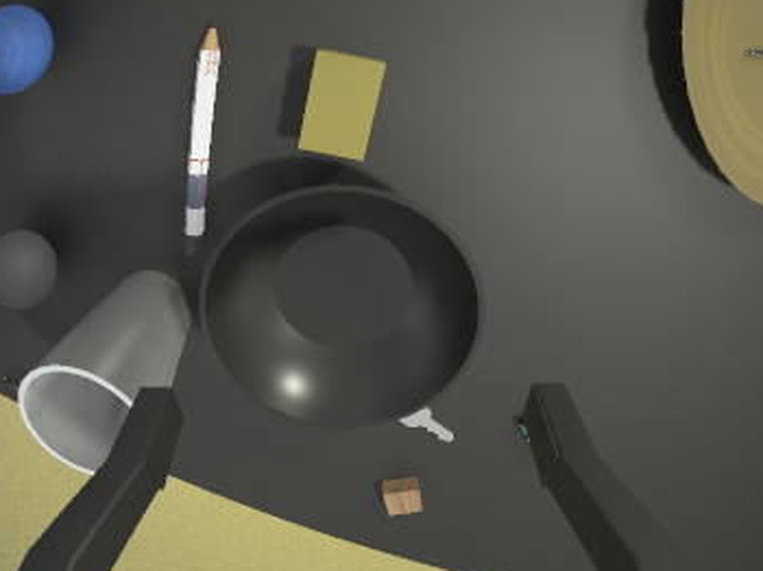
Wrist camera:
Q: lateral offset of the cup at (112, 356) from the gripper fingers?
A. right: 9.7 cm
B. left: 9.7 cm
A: B
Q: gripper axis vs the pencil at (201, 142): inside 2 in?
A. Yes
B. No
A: B
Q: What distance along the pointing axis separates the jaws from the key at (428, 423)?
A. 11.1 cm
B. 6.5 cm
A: A
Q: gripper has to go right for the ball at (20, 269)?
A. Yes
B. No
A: B
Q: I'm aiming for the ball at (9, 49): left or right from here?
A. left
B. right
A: A
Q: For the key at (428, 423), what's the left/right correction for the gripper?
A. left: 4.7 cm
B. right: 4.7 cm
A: B
